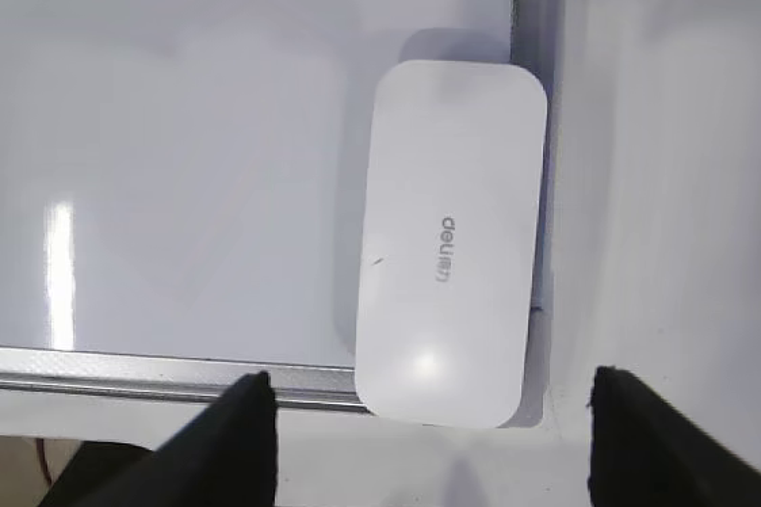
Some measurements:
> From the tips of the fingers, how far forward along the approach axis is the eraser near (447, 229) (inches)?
4.6 inches.
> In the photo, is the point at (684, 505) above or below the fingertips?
Below.
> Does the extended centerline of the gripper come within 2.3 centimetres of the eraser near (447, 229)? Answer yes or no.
Yes.
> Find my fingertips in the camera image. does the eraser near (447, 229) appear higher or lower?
Higher.
